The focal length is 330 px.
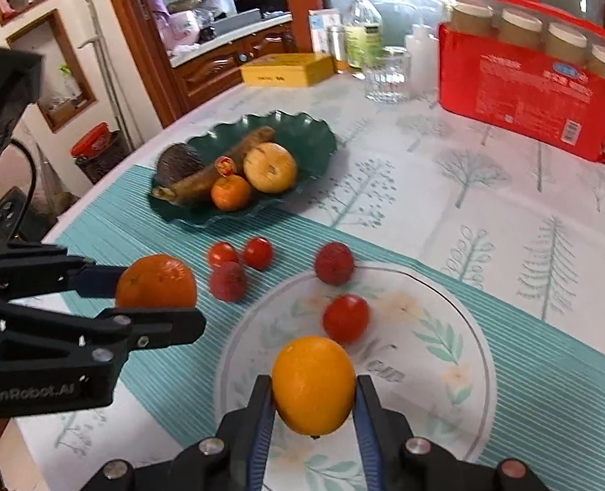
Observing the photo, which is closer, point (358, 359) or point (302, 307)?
point (358, 359)

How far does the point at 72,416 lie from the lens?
0.700ft

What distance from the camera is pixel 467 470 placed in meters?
0.06

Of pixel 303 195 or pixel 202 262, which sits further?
pixel 303 195

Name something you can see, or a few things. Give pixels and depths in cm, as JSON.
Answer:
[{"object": "smaller yellow-orange fruit", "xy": [313, 385], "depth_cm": 9.9}]

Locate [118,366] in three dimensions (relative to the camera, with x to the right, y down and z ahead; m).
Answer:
(-0.062, 0.038, 0.090)

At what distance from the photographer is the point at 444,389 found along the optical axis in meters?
0.19

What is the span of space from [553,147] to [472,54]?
0.18 meters

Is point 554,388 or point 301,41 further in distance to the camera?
point 301,41

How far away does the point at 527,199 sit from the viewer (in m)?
0.30

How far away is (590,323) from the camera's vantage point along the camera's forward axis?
7.50 inches

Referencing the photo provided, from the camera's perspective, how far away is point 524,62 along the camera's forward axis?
30.7cm

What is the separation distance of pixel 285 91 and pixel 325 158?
1.074ft

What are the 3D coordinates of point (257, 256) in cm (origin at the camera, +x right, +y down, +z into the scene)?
(-3.8, 0.9, 27.5)

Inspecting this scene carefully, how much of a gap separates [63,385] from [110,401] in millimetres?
18

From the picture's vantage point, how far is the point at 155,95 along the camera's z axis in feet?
3.81

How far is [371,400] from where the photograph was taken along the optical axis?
9.2 centimetres

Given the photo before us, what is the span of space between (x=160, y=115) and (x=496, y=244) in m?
1.39
